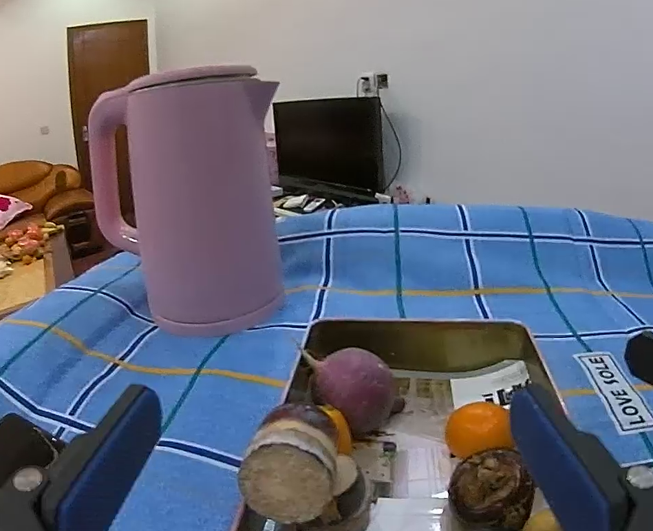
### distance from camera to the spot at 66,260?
158.0 centimeters

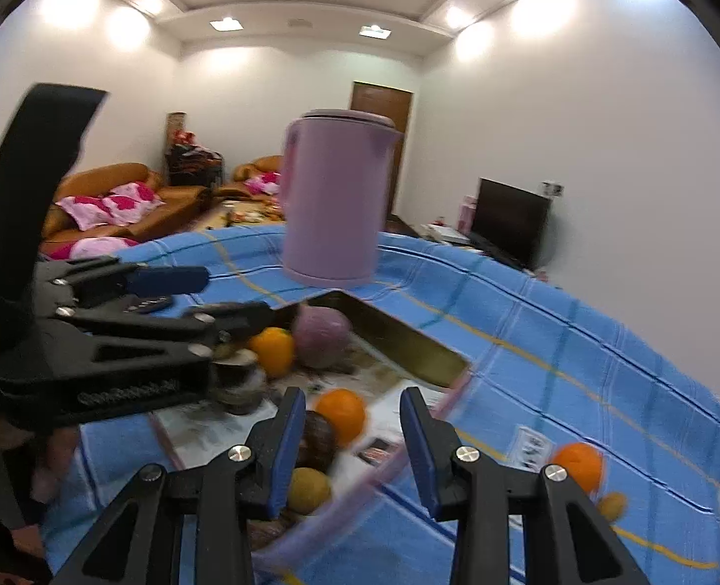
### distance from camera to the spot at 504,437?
20.2 centimeters

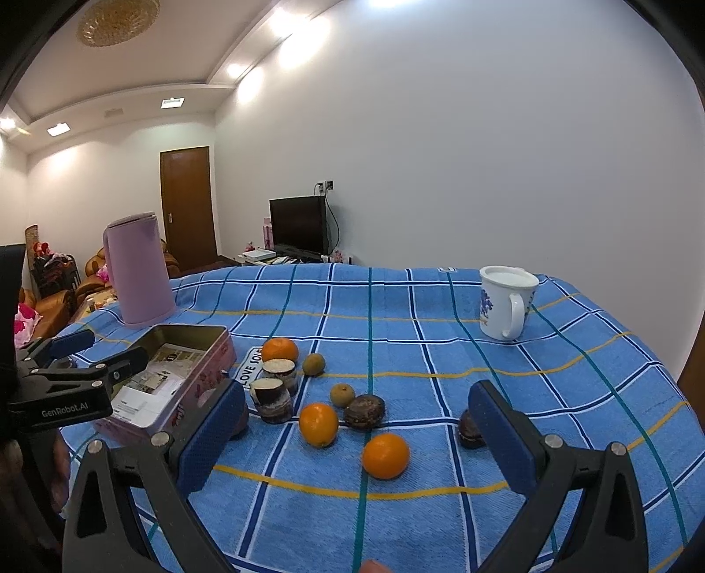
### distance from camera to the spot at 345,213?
189.7 centimeters

